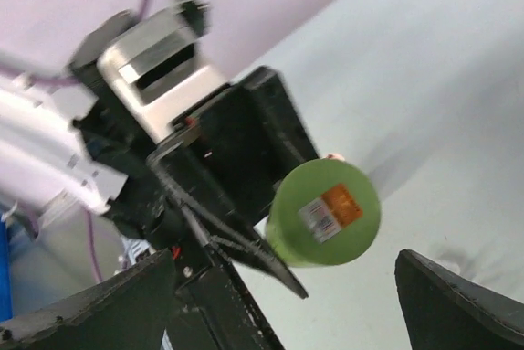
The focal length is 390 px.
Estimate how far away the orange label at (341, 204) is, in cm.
16.6
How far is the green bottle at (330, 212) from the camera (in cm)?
17.2
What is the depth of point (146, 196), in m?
0.540
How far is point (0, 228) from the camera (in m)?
0.812
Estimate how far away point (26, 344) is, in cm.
6.4
